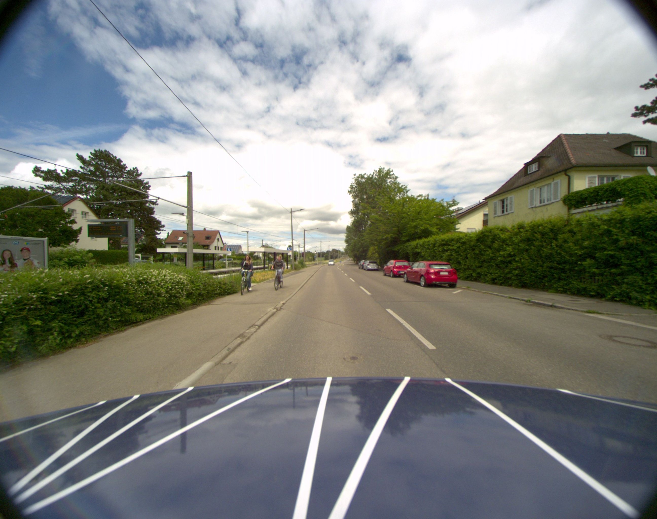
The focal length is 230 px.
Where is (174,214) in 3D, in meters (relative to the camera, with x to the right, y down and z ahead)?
(-8.28, -2.53, 12.33)

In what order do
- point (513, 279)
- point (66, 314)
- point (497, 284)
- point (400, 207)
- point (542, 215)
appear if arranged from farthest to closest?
1. point (400, 207)
2. point (542, 215)
3. point (497, 284)
4. point (513, 279)
5. point (66, 314)

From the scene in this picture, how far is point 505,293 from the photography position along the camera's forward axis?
10.4m

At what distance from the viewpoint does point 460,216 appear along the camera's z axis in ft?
112

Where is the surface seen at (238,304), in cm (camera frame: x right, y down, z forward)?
(-342, 160, 869)

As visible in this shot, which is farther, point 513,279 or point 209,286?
point 513,279

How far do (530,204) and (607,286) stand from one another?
14.2 meters

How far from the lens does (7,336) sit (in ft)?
11.1

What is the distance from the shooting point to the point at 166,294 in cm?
660

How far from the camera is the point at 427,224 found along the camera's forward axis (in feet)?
82.3

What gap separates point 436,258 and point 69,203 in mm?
44701

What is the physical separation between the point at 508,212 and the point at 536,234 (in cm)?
1393

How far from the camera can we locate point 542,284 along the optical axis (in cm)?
983

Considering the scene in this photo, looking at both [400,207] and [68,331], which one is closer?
[68,331]

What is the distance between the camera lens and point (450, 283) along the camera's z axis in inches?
466

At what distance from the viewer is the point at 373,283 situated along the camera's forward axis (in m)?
15.7

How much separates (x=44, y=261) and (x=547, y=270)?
17.8 m

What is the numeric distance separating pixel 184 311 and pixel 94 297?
2.96 metres

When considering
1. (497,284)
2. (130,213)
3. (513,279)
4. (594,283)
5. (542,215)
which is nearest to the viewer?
(594,283)

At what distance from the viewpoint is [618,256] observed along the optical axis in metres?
7.23

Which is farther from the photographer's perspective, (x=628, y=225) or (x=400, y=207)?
(x=400, y=207)

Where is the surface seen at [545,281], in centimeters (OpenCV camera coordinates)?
(906, 83, 969)

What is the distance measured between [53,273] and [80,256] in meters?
19.0
